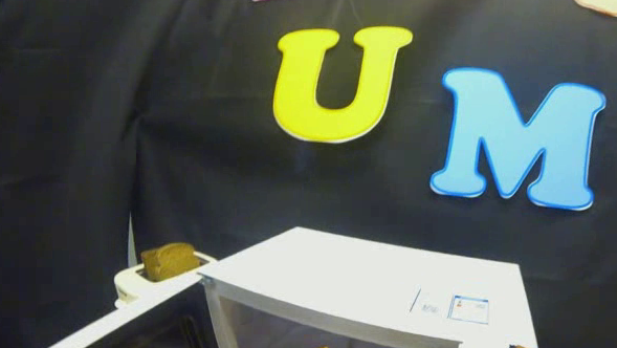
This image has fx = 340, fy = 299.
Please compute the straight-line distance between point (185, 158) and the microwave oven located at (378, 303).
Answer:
70.8 centimeters.
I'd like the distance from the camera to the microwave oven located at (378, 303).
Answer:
33.5 centimeters.
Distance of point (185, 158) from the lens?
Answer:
87.2 centimeters.
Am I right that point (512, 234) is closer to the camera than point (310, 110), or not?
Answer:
Yes.
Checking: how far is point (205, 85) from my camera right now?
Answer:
85.7 centimeters.
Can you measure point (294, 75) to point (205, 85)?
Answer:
26.7 centimeters.
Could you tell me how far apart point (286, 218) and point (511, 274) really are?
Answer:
50.7 centimeters.
